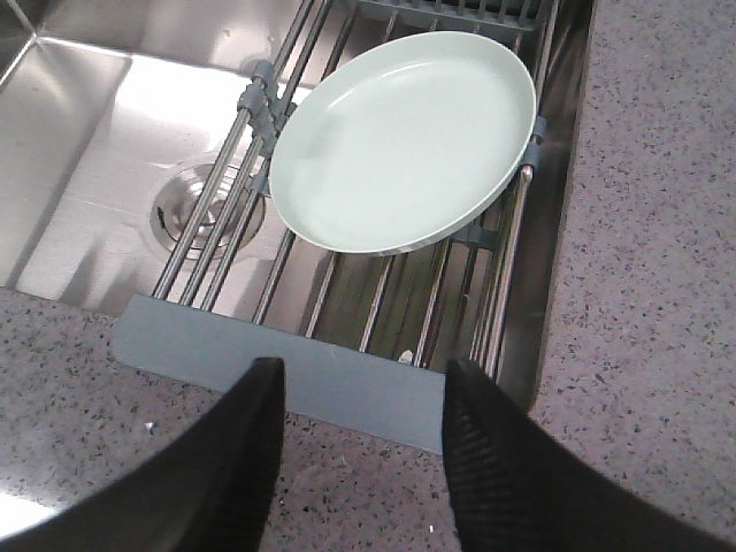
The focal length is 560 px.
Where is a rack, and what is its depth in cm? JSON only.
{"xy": [336, 384], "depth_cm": 24.7}
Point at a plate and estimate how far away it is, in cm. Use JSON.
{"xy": [403, 138], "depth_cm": 38.5}
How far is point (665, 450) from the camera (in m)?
0.242
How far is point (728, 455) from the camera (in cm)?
23.9
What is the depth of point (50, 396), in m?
0.266
